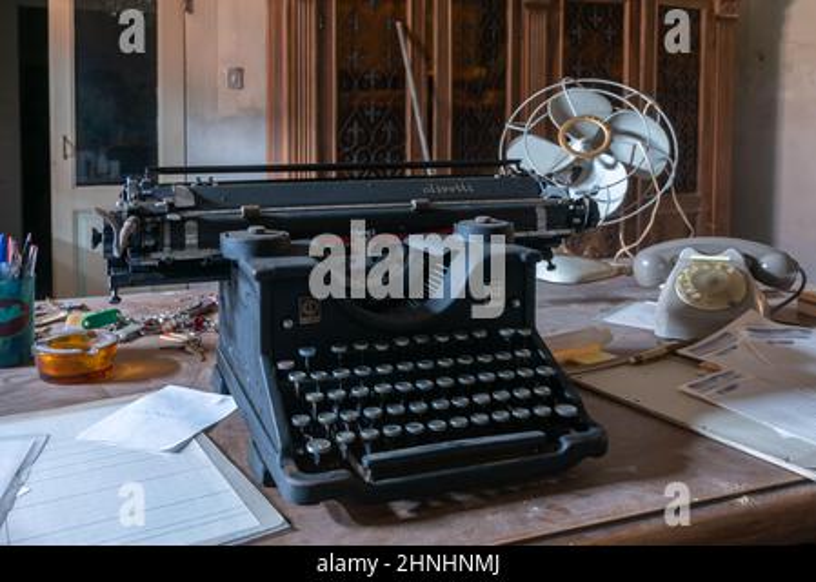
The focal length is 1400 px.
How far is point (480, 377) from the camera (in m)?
1.389
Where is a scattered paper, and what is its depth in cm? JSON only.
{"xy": [162, 421], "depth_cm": 145.9}
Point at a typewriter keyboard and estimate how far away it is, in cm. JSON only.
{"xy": [426, 402], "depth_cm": 135.6}
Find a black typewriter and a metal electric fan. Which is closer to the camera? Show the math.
Black typewriter: at (366, 346), depth ≈ 139.0 cm
Metal electric fan: at (595, 155), depth ≈ 235.3 cm
Compare the depths: 139.0 < 235.3
Closer to the camera: black typewriter
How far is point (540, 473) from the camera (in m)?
1.315
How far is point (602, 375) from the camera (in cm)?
162.3
